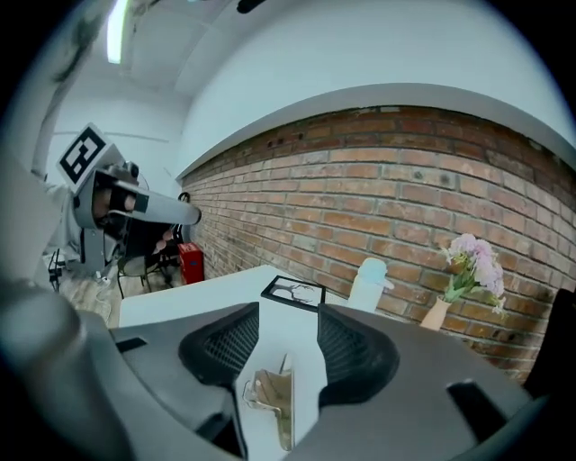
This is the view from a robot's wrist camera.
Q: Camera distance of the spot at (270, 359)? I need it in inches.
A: 8.1 in.
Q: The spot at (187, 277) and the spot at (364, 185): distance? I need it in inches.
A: 65.2 in.
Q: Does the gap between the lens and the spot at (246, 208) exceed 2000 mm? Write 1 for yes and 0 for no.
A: 0
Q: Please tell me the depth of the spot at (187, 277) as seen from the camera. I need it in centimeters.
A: 120.8 cm.
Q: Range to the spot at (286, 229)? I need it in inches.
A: 23.3 in.
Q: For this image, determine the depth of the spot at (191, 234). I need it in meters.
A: 1.570 m.
